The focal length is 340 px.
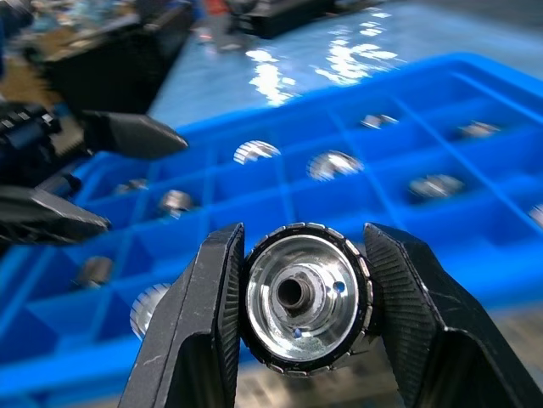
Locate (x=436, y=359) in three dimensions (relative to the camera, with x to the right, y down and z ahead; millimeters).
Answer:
(31, 28, 61)

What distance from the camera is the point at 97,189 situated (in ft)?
0.94

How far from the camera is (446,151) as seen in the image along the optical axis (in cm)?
20.7

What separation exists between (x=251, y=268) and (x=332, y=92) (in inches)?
9.11

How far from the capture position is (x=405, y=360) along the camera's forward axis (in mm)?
69

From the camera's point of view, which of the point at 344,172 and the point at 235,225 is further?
the point at 344,172

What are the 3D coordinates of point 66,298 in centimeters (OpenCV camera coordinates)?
(-11.3, 5.2, 18.9)

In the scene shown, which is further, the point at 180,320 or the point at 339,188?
the point at 339,188

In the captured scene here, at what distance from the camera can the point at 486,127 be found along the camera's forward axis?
0.23 metres

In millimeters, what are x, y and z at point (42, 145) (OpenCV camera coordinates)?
(-120, -33, 178)

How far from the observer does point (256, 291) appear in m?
0.09

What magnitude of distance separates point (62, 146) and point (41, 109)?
23mm

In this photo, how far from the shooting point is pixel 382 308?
80 mm

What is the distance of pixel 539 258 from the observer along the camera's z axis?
0.385 ft

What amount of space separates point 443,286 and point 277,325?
0.04 meters

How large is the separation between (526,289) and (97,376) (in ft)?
0.53

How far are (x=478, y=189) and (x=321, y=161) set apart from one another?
95 mm

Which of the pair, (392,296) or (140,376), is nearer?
(140,376)

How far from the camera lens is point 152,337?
0.198 ft

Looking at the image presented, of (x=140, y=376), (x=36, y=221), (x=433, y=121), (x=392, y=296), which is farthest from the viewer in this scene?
(x=433, y=121)

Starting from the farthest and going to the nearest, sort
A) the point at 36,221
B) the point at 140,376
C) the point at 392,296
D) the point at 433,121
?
1. the point at 433,121
2. the point at 36,221
3. the point at 392,296
4. the point at 140,376

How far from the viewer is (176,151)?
195 millimetres

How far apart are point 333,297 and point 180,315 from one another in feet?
0.12
